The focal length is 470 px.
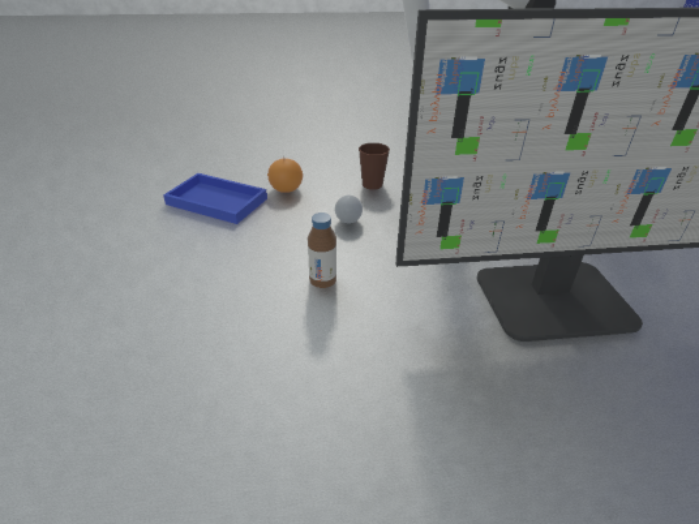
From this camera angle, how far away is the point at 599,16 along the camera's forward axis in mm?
505

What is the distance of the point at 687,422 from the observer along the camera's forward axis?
1.938 ft

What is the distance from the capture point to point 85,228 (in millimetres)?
923

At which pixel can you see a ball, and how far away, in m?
(348, 209), 0.912 m

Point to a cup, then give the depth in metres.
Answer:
(373, 164), 1.020 metres

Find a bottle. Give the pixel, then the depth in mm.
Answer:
[322,252], 744 mm

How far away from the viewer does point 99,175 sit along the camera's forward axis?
43.53 inches

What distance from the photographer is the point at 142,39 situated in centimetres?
223.0

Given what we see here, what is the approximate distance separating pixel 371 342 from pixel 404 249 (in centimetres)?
14.7

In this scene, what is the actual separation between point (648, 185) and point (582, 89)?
196mm

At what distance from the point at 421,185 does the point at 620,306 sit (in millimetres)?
403

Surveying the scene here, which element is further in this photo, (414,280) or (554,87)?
(414,280)

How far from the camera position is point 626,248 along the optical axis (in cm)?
71.6

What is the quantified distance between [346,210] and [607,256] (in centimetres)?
49.6

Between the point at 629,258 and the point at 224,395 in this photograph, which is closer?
the point at 224,395

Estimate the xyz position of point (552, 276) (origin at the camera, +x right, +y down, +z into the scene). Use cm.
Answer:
(32.4, 2.4, 74.7)

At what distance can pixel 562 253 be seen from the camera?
2.318ft

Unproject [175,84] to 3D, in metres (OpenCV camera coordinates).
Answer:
(-0.628, -0.643, 1.679)

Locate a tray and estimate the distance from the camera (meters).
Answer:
[217,197], 1.022 meters

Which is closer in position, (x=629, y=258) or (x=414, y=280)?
(x=414, y=280)

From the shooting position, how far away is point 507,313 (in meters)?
0.731
